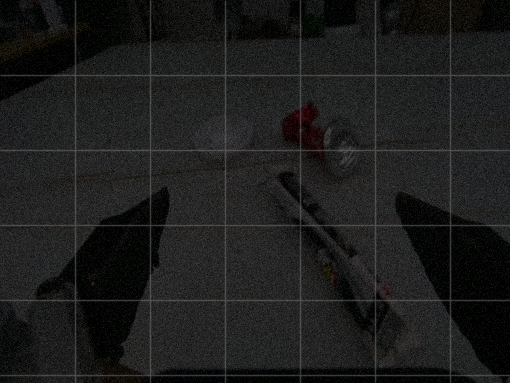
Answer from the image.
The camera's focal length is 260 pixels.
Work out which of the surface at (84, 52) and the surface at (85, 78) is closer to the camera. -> the surface at (85, 78)
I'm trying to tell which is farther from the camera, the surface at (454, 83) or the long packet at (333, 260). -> the surface at (454, 83)
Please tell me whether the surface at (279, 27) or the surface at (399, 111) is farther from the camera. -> the surface at (279, 27)
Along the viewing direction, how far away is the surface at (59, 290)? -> 6.8 cm
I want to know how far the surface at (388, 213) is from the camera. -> 27.9 cm
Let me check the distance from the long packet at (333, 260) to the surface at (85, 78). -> 81.6 cm
